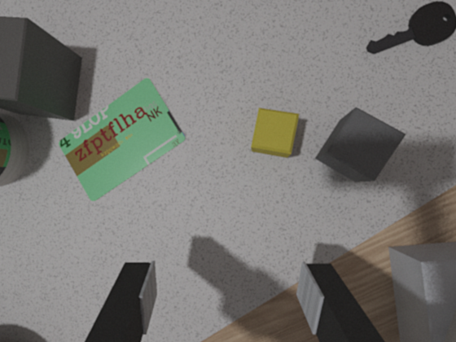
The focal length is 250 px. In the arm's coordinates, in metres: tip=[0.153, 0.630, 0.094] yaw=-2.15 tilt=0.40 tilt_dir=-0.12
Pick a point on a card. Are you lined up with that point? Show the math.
Card: at (121, 139)
Where the gripper would land: (235, 254)
Offset right in the image ≈ -0.085 m
Offset up in the image ≈ 0.079 m
Image right, in the arm's axes = (cos(yaw), sin(yaw)) = (cos(-2.15), sin(-2.15)) = (-0.547, -0.837)
Image up, in the arm's axes = (-sin(yaw), cos(yaw)) = (0.837, -0.547)
Move = offset right × image right + offset up × image up = -0.085 × (-0.547, -0.837) + 0.079 × (0.837, -0.547) = (0.113, 0.028) m
Target = tip + move = (0.153, 0.630) + (0.113, 0.028) = (0.266, 0.658) m
Length of the move = √(0.113² + 0.028²) = 0.116 m
Lined up (within 0.02 m)? 0.116 ≥ 0.02, so no
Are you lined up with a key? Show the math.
Key: at (422, 28)
Where the gripper would land: (235, 254)
Offset right in the image ≈ 0.111 m
Offset up in the image ≈ 0.145 m
Image right, in the arm's axes = (cos(yaw), sin(yaw)) = (cos(-2.15), sin(-2.15)) = (-0.547, -0.837)
Image up, in the arm's axes = (-sin(yaw), cos(yaw)) = (0.837, -0.547)
Move = offset right × image right + offset up × image up = 0.111 × (-0.547, -0.837) + 0.145 × (0.837, -0.547) = (0.061, -0.172) m
Target = tip + move = (0.153, 0.630) + (0.061, -0.172) = (0.214, 0.458) m
Length of the move = √(0.061² + (-0.172)²) = 0.182 m
Lined up (within 0.02 m)? 0.182 ≥ 0.02, so no
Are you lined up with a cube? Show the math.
Cube: at (360, 146)
Where the gripper would land: (235, 254)
Offset right in the image ≈ 0.068 m
Offset up in the image ≈ 0.070 m
Image right, in the arm's axes = (cos(yaw), sin(yaw)) = (cos(-2.15), sin(-2.15)) = (-0.547, -0.837)
Image up, in the arm's axes = (-sin(yaw), cos(yaw)) = (0.837, -0.547)
Move = offset right × image right + offset up × image up = 0.068 × (-0.547, -0.837) + 0.070 × (0.837, -0.547) = (0.021, -0.095) m
Target = tip + move = (0.153, 0.630) + (0.021, -0.095) = (0.174, 0.535) m
Length of the move = √(0.021² + (-0.095)²) = 0.097 m
Lined up (within 0.02 m)? 0.097 ≥ 0.02, so no
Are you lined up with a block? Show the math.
Block: at (274, 132)
Where the gripper would land: (235, 254)
Offset right in the image ≈ 0.023 m
Offset up in the image ≈ 0.078 m
Image right, in the arm's axes = (cos(yaw), sin(yaw)) = (cos(-2.15), sin(-2.15)) = (-0.547, -0.837)
Image up, in the arm's axes = (-sin(yaw), cos(yaw)) = (0.837, -0.547)
Move = offset right × image right + offset up × image up = 0.023 × (-0.547, -0.837) + 0.078 × (0.837, -0.547) = (0.053, -0.062) m
Target = tip + move = (0.153, 0.630) + (0.053, -0.062) = (0.206, 0.568) m
Length of the move = √(0.053² + (-0.062)²) = 0.082 m
Lined up (within 0.02 m)? 0.082 ≥ 0.02, so no
